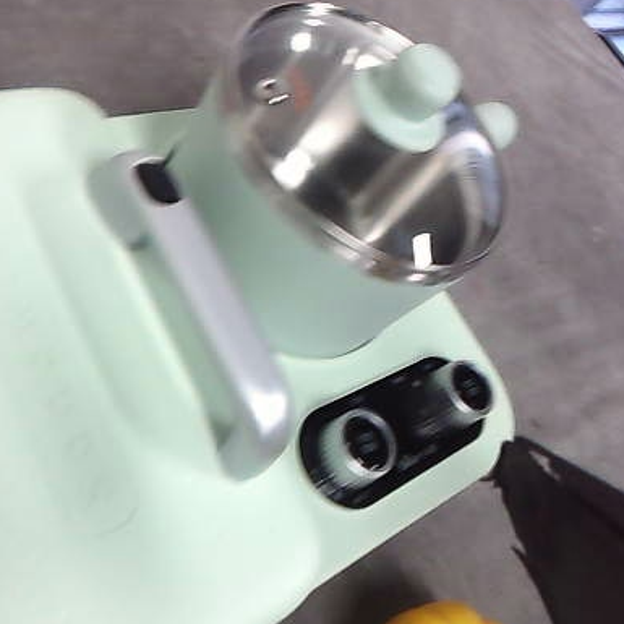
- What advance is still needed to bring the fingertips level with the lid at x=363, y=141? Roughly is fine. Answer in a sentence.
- Moving straight along its axis, the tool tip reaches the level of the lid at x=363, y=141 after 22 cm.
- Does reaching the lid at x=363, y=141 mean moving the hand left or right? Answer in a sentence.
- With the gripper as reference, the lid at x=363, y=141 sits to the right.
